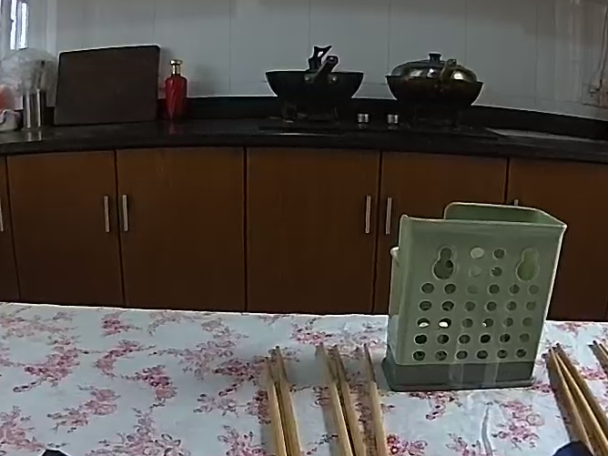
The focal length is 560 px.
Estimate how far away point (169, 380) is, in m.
0.45
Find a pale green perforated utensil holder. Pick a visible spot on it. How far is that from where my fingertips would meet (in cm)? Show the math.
Where the fingertips would meet: pixel (313, 438), depth: about 13.1 cm
Pale green perforated utensil holder: pixel (476, 268), depth: about 41.1 cm
Ahead = object depth - fingertip depth = 41.1 - 13.1 = 28.0 cm
Right of the fingertips: about 12.2 cm
Down from the fingertips: about -5.2 cm
Straight-line distance = sqrt(ahead^2 + right^2 + down^2) = sqrt(28.0^2 + 12.2^2 + (-5.2)^2) = 31.0 cm
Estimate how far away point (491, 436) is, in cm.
37.6
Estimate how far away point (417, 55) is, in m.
1.94
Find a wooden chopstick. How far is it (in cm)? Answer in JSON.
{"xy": [344, 440], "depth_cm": 36.5}
